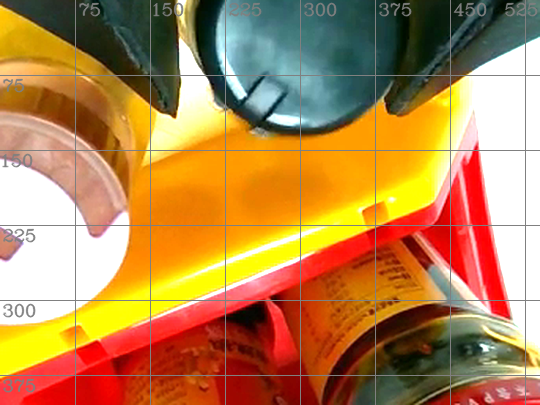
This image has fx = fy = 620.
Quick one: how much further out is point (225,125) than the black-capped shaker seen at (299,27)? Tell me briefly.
Something like 119 mm.

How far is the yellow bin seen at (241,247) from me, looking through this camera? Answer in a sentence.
I'd say 167 mm.

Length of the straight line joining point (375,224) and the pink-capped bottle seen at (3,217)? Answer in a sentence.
It's about 97 mm.

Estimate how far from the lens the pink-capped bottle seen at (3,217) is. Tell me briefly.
Depth: 114 mm.

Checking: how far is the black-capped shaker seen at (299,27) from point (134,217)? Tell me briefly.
Best guess: 107 mm.

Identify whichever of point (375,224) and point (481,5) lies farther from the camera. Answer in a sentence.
Point (375,224) is farther.

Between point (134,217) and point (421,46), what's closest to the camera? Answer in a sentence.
It looks like point (421,46) is nearer.

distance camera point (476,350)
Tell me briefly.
Depth: 150 mm.

